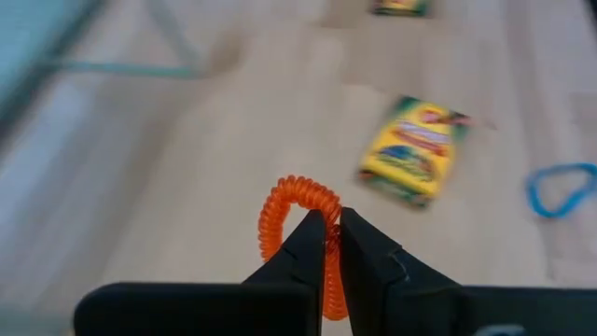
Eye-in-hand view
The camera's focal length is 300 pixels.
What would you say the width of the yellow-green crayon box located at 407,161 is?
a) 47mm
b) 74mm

b

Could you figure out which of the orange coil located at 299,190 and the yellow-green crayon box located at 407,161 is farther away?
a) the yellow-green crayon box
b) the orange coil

a

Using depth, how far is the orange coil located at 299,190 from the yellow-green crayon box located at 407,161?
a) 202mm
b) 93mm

a

